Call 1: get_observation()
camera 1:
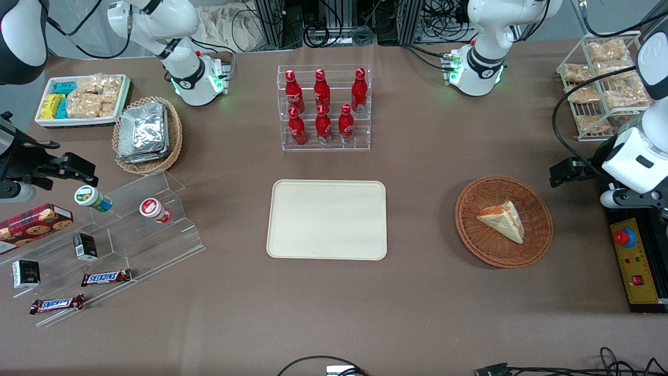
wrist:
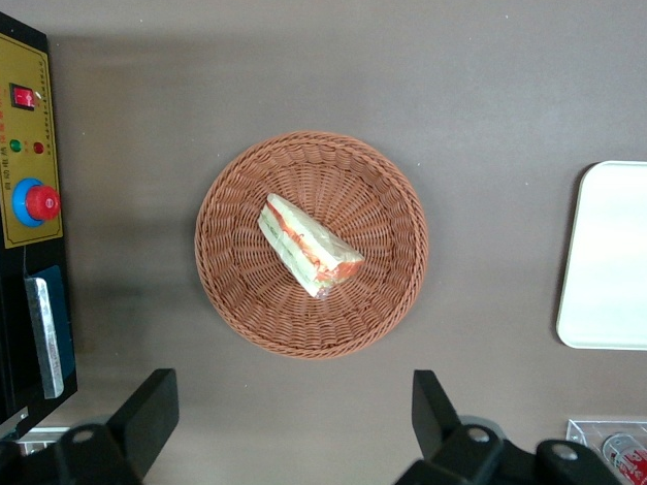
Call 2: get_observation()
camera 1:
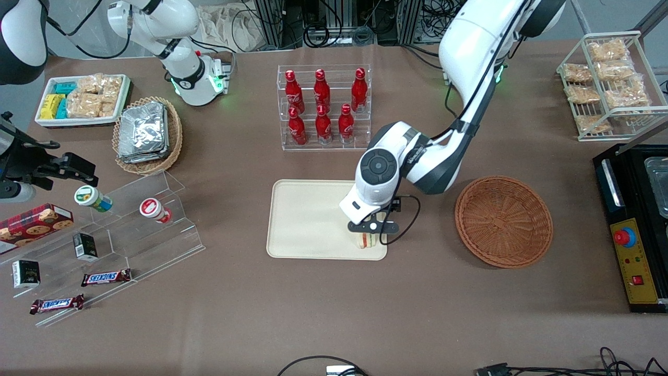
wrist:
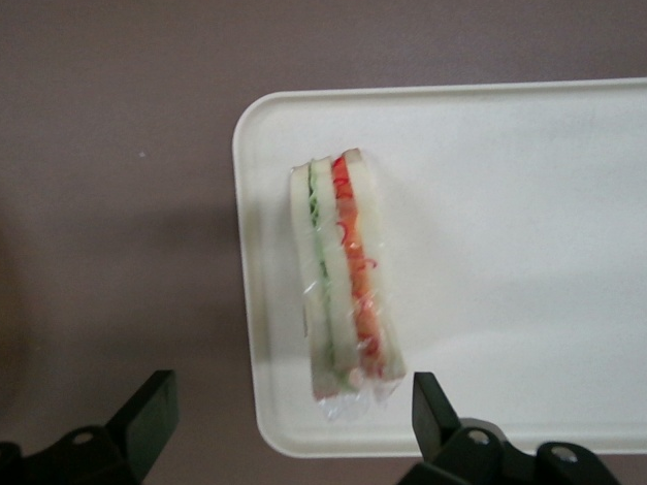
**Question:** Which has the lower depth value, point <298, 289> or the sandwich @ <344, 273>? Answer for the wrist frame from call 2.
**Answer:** The sandwich @ <344, 273>.

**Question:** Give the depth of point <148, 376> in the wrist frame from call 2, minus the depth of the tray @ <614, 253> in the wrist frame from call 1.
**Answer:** -238mm.

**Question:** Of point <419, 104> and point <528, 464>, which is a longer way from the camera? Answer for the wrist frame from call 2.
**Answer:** Point <419, 104>.

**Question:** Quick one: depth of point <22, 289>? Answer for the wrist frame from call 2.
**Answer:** 298mm.

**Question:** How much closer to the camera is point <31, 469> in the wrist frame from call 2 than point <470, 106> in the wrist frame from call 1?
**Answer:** 420mm.

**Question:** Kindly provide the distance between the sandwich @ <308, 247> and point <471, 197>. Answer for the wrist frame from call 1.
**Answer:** 244mm.

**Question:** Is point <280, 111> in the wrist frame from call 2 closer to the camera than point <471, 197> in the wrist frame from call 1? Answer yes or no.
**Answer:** Yes.

